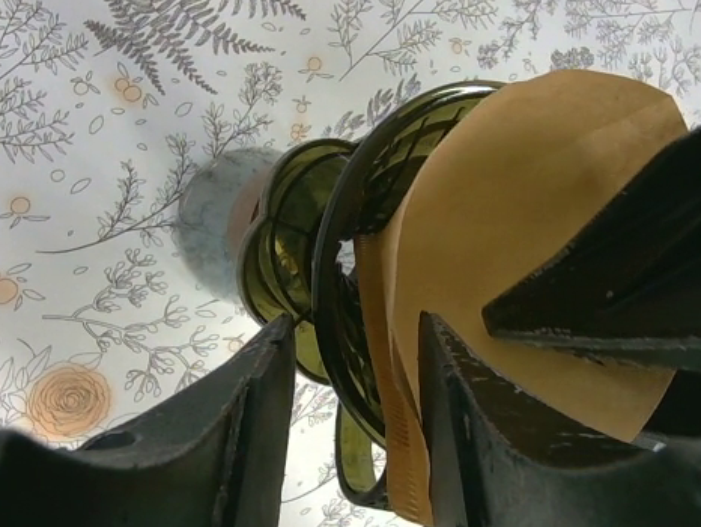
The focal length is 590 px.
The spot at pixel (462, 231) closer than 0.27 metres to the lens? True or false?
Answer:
True.
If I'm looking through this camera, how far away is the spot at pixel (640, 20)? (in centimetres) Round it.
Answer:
Approx. 47 centimetres.
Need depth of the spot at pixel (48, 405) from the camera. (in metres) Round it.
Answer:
Approx. 0.30 metres.
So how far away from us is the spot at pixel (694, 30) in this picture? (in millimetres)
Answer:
Approx. 507 millimetres.
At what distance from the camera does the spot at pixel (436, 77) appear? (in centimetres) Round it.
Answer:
Approx. 39 centimetres.
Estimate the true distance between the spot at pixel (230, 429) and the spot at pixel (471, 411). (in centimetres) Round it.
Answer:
Approx. 3 centimetres.
